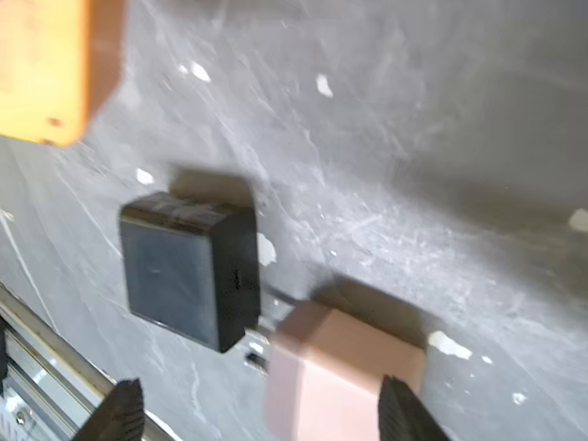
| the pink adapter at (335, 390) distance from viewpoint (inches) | 5.4 |
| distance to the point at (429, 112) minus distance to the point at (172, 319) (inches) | -1.5 |
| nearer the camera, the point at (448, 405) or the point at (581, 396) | point at (581, 396) |
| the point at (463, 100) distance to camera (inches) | 4.7 |
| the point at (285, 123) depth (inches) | 5.8 |
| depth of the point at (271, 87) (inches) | 5.7 |
